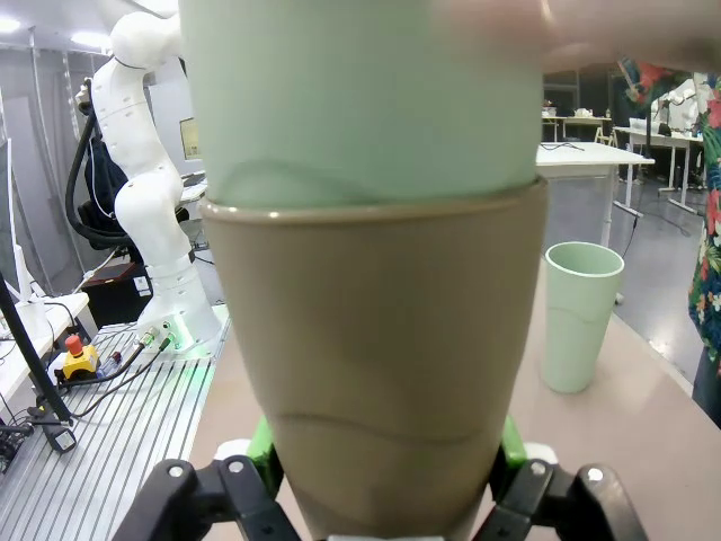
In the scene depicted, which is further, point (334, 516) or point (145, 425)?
point (145, 425)

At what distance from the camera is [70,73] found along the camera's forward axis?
11.419 ft

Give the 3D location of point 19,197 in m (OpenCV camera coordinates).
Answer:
(-3.335, -0.834, 2.852)

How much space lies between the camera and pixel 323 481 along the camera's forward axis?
9.2 cm

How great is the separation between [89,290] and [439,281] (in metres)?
2.610

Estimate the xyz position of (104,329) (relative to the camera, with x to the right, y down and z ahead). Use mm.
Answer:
(-737, 133, 987)

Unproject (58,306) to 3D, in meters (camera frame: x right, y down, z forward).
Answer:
(-0.841, 0.063, 0.893)

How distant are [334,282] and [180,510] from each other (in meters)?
0.067

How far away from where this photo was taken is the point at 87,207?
2523 millimetres

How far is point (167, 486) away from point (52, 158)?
4961 millimetres

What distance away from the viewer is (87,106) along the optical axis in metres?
1.911

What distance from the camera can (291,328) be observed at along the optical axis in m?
0.072

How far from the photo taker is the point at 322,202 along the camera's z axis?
0.205 feet

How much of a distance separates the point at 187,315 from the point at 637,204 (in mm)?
4700

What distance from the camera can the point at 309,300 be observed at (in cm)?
6.9

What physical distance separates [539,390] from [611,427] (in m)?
0.102

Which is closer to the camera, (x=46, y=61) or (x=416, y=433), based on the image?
(x=416, y=433)

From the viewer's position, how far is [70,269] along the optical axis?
3887mm

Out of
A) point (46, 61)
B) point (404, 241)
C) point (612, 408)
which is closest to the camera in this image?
point (404, 241)

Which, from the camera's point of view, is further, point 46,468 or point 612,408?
point 46,468

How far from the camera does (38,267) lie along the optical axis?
10.550 ft

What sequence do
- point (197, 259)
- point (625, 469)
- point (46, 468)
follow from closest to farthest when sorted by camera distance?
point (625, 469) < point (46, 468) < point (197, 259)

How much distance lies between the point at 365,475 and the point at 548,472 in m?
0.049
